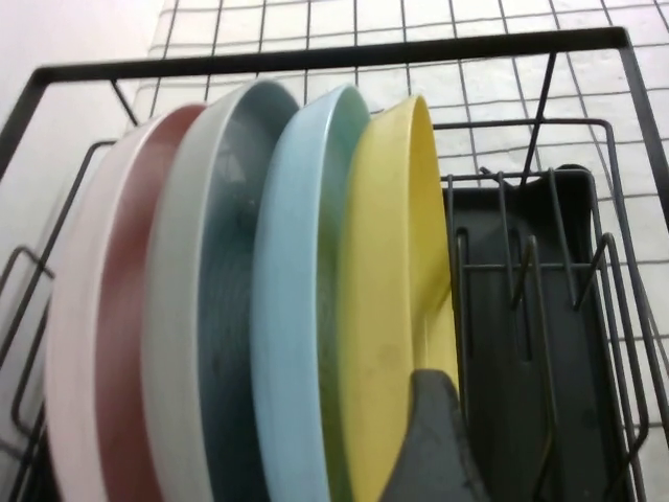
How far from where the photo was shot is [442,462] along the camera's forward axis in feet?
0.272

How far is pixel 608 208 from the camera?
397 millimetres

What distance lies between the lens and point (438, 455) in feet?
0.278

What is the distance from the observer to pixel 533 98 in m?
0.466

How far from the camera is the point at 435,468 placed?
8.2 cm

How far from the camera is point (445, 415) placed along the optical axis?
95mm

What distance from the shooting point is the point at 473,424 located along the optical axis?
30.6cm

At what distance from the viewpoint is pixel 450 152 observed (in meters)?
0.439

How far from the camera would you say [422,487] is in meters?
0.077
